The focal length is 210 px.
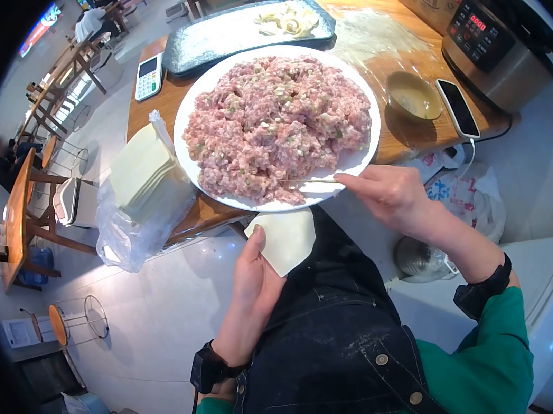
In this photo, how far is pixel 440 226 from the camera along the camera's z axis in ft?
0.637

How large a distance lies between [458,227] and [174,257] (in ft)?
3.974

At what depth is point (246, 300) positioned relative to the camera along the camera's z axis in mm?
239

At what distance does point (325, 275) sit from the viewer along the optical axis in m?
0.393

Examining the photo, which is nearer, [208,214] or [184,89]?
[208,214]

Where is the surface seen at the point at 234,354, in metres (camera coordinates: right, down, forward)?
(-0.063, 0.201, 0.236)

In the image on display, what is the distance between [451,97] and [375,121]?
273 millimetres

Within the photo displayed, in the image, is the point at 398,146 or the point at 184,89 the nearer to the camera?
the point at 398,146

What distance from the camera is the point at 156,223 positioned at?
28.9 cm

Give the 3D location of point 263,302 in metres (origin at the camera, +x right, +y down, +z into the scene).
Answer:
(-0.018, 0.119, 0.245)

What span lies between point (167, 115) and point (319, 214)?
1.298ft

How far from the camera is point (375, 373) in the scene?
15.9 cm

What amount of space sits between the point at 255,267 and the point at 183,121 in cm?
28.2

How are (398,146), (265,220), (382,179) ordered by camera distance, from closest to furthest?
(382,179), (265,220), (398,146)

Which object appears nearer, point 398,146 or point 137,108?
point 398,146

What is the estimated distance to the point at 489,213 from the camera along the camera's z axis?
23.86 inches

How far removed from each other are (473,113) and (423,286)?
704 millimetres

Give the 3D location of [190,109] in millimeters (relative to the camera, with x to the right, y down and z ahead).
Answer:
(-162, -181, 343)

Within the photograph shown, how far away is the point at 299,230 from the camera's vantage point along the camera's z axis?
28.2 centimetres

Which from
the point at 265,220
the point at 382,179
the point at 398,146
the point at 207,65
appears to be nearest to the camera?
the point at 382,179

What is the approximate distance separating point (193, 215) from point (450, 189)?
3.172 feet

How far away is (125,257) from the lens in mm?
323

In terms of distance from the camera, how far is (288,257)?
276 mm
